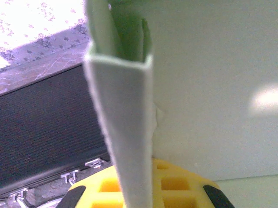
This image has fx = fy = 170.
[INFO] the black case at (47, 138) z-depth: 283 millimetres
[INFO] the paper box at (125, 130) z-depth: 41 millimetres
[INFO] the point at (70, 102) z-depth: 309 millimetres
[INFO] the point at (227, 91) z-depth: 91 millimetres
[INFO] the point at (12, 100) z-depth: 341 millimetres
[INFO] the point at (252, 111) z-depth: 101 millimetres
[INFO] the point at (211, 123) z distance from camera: 103 millimetres
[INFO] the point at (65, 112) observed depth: 299 millimetres
